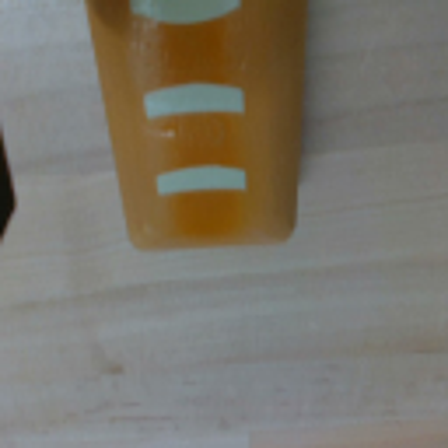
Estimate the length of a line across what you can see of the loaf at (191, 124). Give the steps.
Actual size ≈ 4.3 cm
Opposite edges: (110, 124), (299, 124)
Size in pixels = 299 − 110 = 189 px
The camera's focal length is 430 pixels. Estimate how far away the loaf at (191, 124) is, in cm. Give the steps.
Distance = focal length × actual size ÷ size in pixels = 430 × 4.3 ÷ 189 = 9.8 cm
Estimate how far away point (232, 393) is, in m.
0.184
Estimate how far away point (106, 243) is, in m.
0.143
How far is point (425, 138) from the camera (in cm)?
12.4
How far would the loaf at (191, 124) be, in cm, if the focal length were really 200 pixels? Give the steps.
Distance = focal length × actual size ÷ size in pixels = 200 × 4.3 ÷ 189 = 4.6 cm
